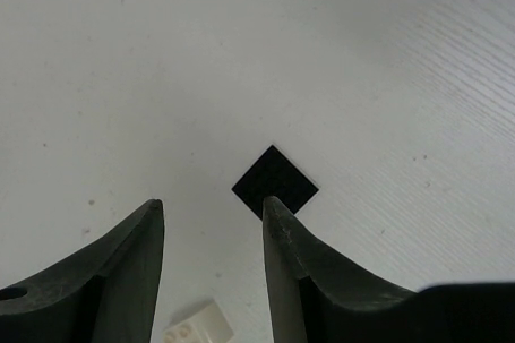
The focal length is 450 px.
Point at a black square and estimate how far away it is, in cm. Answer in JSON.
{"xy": [273, 176], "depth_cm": 33.4}
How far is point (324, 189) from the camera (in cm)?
32.2
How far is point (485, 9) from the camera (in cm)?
28.1
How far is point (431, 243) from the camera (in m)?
0.300
